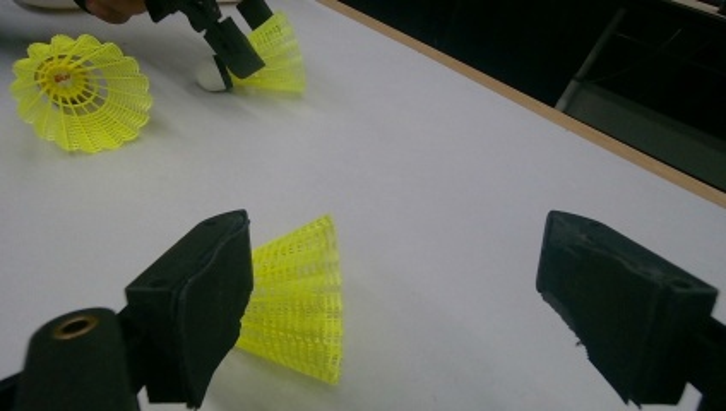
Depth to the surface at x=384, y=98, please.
352 mm.
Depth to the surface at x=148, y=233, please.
187 mm.
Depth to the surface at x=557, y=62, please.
1502 mm.
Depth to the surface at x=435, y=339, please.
179 mm.
